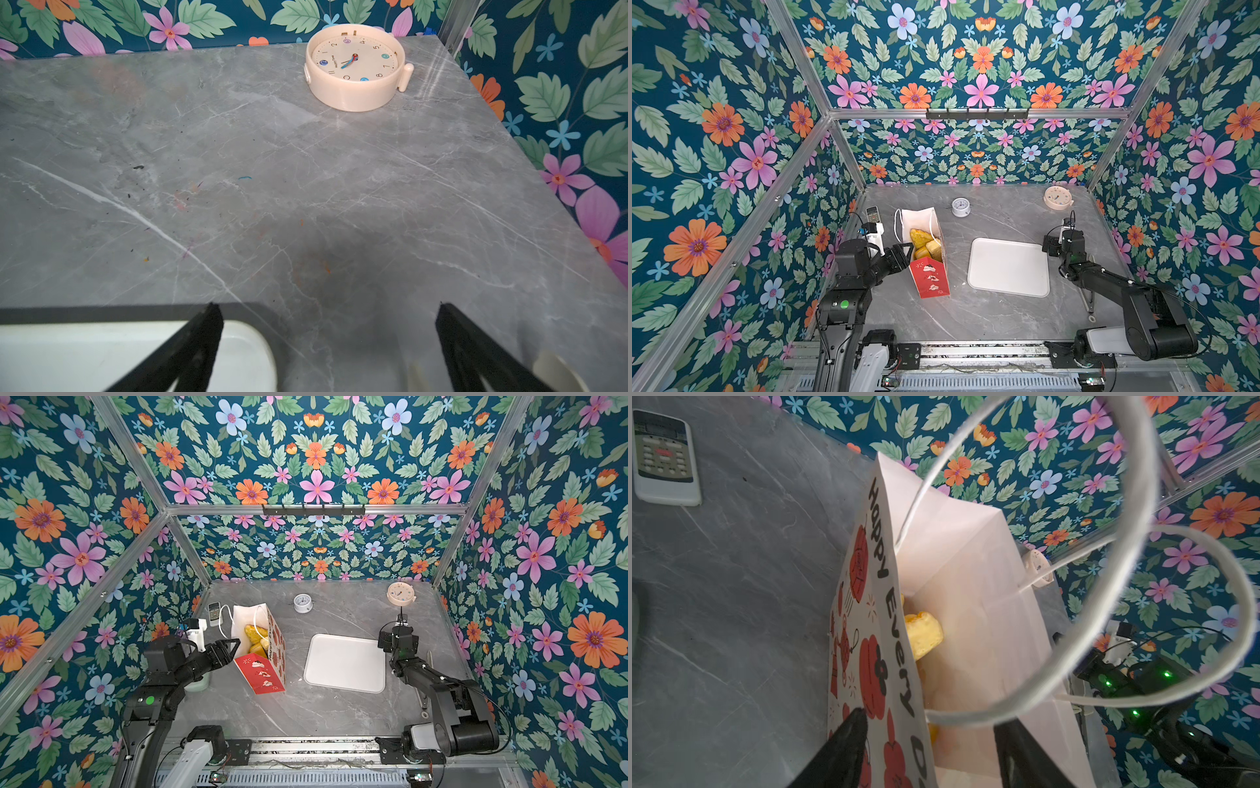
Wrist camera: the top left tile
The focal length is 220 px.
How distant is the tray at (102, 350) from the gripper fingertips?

approx. 16.7 centimetres

